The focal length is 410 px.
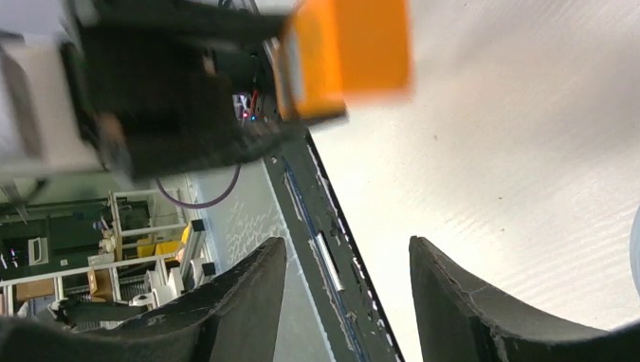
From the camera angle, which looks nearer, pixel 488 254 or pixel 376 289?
pixel 488 254

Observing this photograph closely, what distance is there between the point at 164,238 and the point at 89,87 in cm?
480.7

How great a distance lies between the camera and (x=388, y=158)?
354 mm

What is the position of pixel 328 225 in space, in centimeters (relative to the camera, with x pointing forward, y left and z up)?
(45.3, -1.1, -4.9)

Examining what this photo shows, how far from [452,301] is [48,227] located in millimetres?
5463

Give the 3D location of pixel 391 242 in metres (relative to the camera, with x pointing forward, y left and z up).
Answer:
(0.360, -0.064, -0.054)

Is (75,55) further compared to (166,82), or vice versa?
(166,82)

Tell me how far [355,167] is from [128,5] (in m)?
0.25

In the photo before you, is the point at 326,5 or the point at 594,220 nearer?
the point at 326,5

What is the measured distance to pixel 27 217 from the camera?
15.132 feet

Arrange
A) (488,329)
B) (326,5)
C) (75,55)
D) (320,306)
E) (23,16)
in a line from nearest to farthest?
(488,329), (326,5), (75,55), (320,306), (23,16)

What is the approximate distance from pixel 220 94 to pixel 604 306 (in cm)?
25.0

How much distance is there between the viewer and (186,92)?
0.778 ft

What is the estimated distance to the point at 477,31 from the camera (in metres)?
0.26

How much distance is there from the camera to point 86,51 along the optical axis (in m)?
0.20

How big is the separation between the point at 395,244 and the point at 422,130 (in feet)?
0.34

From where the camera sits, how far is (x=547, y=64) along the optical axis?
0.22m

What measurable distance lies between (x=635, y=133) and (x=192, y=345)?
8.58 inches

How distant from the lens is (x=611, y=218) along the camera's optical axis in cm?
19.9

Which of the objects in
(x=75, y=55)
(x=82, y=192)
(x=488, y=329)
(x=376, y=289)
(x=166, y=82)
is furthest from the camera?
(x=82, y=192)

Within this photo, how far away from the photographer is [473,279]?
0.10 metres

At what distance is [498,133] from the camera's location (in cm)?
25.5

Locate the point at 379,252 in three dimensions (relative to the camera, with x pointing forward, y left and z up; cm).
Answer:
(37.6, -5.6, -6.7)
